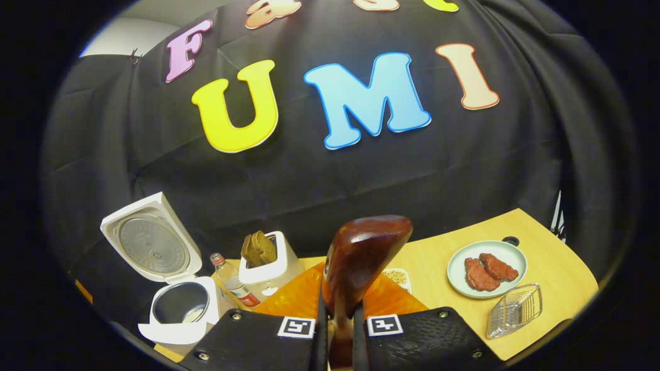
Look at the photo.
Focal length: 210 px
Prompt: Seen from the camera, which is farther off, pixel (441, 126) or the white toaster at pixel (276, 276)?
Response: Pixel (441, 126)

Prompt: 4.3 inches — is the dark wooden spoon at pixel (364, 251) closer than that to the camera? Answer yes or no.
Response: Yes

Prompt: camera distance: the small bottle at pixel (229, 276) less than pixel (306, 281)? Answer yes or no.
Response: No

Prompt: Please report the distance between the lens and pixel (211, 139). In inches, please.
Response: 22.7 inches

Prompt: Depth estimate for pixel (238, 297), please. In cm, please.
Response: 38.2 centimetres

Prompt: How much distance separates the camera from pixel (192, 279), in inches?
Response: 13.8 inches

